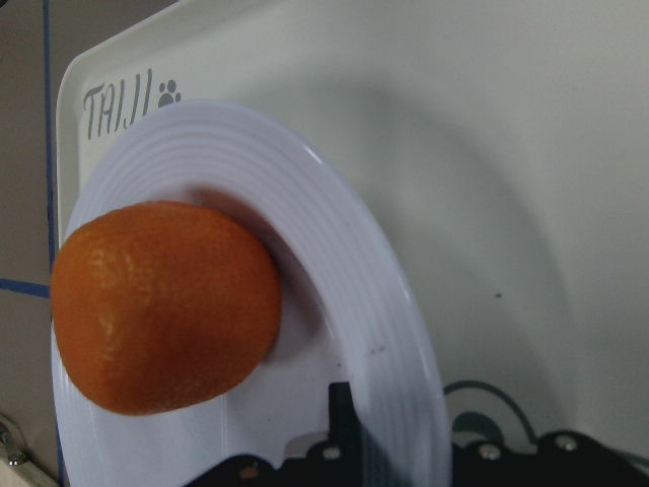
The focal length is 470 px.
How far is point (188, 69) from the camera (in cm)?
23.2
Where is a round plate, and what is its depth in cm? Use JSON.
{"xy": [215, 154], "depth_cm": 15.7}
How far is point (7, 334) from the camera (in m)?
0.403
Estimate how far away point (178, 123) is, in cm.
16.6
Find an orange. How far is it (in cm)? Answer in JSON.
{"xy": [165, 291], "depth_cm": 14.1}
